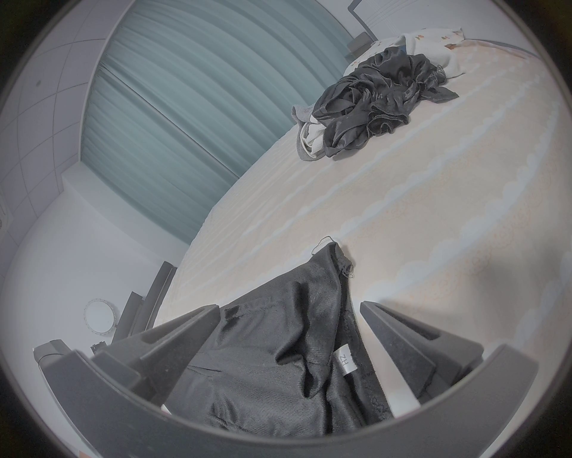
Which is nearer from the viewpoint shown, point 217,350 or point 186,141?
point 217,350

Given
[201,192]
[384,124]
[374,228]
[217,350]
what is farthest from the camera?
[201,192]

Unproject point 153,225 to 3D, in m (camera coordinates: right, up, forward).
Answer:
(-2.152, 0.056, 2.047)

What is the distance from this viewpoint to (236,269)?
0.937 ft

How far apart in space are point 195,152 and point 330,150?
5.508 ft

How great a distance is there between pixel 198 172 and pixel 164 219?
1081 mm

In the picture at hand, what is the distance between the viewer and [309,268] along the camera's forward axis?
149 millimetres

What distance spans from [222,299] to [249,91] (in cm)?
152.6

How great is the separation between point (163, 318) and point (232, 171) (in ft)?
4.715

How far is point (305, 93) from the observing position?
1.042 meters

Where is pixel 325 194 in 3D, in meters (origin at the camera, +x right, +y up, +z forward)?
(0.058, 0.051, 0.222)

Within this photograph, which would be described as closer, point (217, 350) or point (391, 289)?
point (391, 289)

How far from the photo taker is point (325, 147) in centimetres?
23.7

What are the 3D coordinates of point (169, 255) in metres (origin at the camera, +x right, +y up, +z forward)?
(-1.829, -0.416, 2.074)

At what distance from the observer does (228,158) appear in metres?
1.444

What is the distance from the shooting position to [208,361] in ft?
0.518

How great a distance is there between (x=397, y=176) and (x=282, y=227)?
177 mm

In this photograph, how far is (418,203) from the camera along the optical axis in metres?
0.111

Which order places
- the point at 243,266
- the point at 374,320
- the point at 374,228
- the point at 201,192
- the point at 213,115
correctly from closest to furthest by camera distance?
1. the point at 374,320
2. the point at 374,228
3. the point at 243,266
4. the point at 213,115
5. the point at 201,192

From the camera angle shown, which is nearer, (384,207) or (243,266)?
(384,207)

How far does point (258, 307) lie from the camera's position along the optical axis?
169 mm

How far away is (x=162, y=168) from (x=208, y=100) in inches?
38.40

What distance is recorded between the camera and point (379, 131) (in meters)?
0.198
